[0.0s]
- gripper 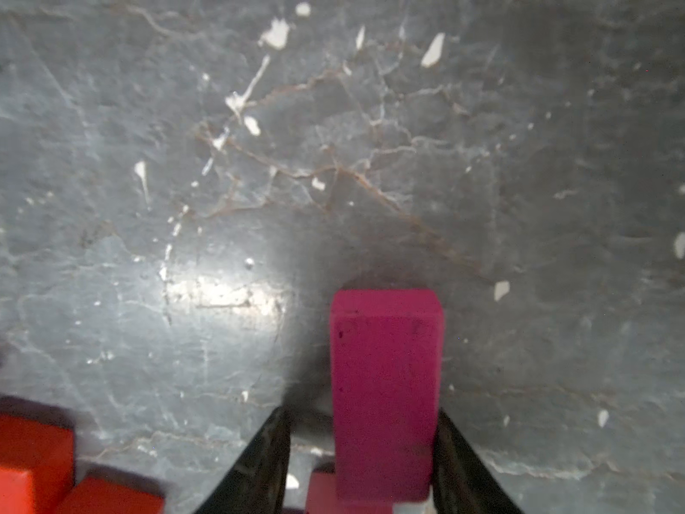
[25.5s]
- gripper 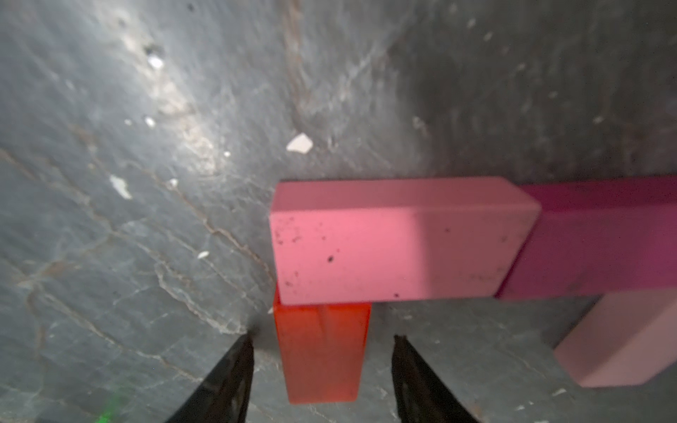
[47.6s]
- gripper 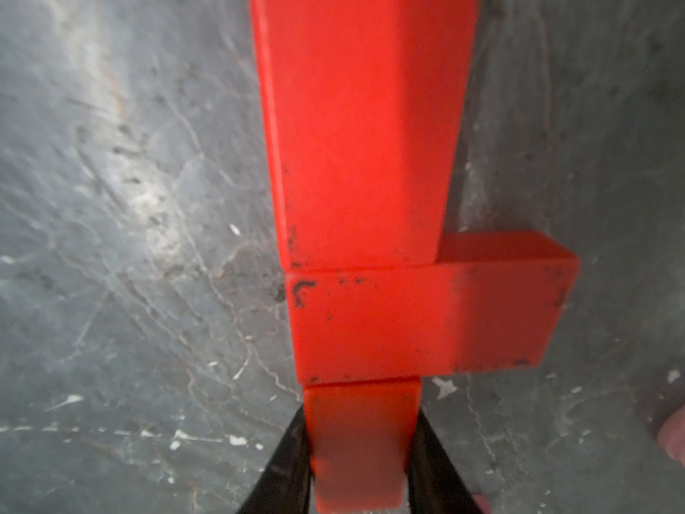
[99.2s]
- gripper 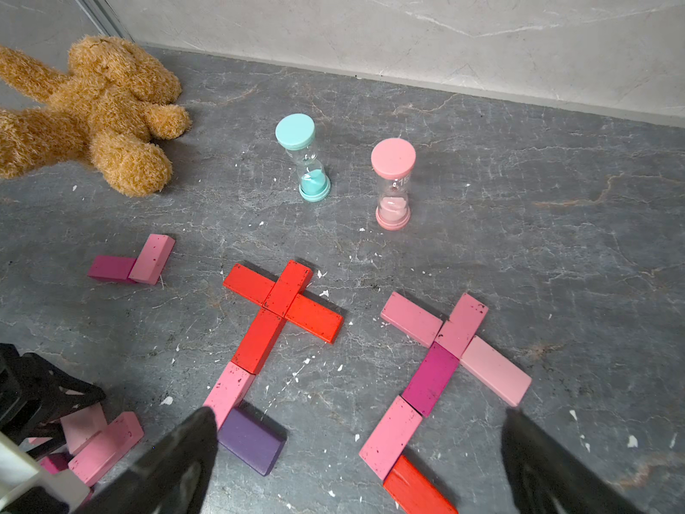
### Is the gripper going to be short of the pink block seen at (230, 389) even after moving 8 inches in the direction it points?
nope

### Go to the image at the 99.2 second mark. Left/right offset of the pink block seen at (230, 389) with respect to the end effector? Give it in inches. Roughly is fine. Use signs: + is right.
-5

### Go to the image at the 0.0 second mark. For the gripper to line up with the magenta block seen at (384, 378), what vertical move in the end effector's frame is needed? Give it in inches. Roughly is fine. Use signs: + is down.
-1

